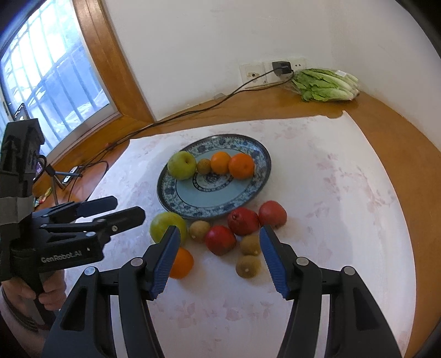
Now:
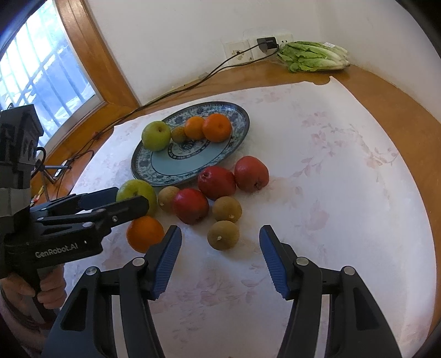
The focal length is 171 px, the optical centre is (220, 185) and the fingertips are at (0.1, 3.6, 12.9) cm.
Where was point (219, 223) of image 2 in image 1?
[246, 257]
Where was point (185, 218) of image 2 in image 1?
[217, 251]
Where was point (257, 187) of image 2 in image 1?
[277, 227]
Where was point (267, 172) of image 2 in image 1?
[286, 215]
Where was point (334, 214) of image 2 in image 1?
[336, 252]
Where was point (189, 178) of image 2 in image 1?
[218, 215]
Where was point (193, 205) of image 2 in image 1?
[224, 241]
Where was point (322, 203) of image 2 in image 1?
[327, 242]
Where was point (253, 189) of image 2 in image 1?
[273, 228]
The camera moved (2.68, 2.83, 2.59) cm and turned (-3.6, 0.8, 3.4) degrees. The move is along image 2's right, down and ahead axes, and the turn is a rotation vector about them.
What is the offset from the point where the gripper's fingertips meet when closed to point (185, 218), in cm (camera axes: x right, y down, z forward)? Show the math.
Match in image 1: (217, 251)
Lens distortion: small
With the camera's turn undone = (217, 251) rotated by (3.6, -0.8, -3.4) degrees = (218, 239)
Shift in x = 218 - 185 = 33 px
Pixels from centre = 218 - 220 = -2 px
Depth = (focal length × move right - pixels from centre × move ahead) / shift = (171 × 2.68 - (-2) × 2.59) / 33 = (458.28 - (-5.18)) / 33 = 463.46 / 33 = 14.0 cm
Right of the camera ≈ -3.0 cm
Down from the camera ≈ 2.8 cm
From the fingertips = (right, down, depth) - fingertips = (-3.0, 2.8, 14.0) - (0.1, 3.6, 12.9) = (-3.1, -0.8, 1.1) cm
Between the fingers? maybe
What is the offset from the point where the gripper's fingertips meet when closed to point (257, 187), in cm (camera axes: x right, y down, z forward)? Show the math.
Match in image 1: (277, 227)
Lens distortion: too large to triangulate
Estimated depth ≈ 14.5 cm
Right of the camera = (x - centre x) × depth / focal length = (257 - 220) × 14.5 / 171 = 3.1 cm
Down from the camera = (y - centre y) × depth / focal length = (187 - 185) × 14.5 / 171 = 0.2 cm
From the fingertips = (right, down, depth) - fingertips = (3.1, 0.2, 14.5) - (0.1, 3.6, 12.9) = (3.0, -3.4, 1.6) cm
Between the fingers? no
